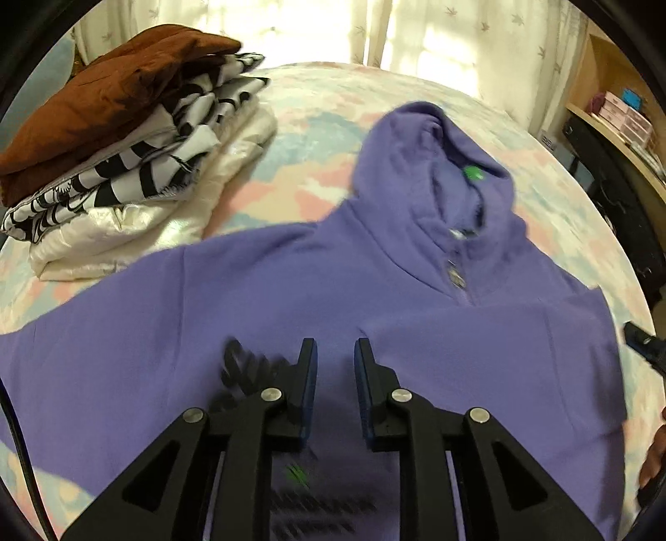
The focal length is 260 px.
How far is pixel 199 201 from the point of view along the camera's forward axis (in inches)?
7.49

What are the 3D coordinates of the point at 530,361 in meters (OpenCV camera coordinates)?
(0.156, 0.059, 0.151)

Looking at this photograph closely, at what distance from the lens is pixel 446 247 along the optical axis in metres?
0.211

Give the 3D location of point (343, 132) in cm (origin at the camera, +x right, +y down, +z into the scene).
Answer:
(1.7, -22.5, 33.0)

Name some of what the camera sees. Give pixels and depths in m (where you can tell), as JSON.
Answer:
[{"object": "purple hoodie", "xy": [258, 291], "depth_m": 0.169}, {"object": "shelf", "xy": [616, 117]}]

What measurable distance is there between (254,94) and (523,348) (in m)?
0.358

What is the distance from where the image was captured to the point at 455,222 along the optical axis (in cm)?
23.2

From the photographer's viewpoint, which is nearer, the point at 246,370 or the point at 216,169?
the point at 246,370

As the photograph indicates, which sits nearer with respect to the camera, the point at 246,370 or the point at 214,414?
the point at 214,414

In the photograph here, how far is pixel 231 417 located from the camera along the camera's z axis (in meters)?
0.070

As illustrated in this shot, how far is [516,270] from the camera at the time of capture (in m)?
0.215

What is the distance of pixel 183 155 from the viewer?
14.1cm

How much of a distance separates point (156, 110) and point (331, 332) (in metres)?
0.190

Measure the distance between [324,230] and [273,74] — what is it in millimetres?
719

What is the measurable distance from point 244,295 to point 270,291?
0.059 feet

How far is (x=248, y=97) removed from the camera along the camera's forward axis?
209 mm

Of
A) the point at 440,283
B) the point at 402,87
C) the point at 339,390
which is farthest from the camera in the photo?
the point at 402,87

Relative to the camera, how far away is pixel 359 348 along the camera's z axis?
0.109 metres
